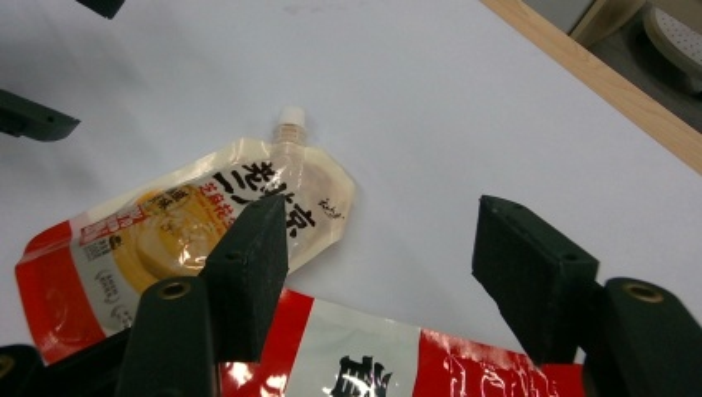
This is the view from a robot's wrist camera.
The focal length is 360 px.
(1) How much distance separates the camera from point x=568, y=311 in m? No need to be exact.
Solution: 0.07
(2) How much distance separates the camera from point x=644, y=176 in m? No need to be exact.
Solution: 0.27
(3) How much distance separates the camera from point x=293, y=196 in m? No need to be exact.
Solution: 0.21
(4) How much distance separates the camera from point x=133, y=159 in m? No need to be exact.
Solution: 0.22
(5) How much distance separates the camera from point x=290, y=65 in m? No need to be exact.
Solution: 0.28
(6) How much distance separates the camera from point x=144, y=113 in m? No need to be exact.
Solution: 0.23
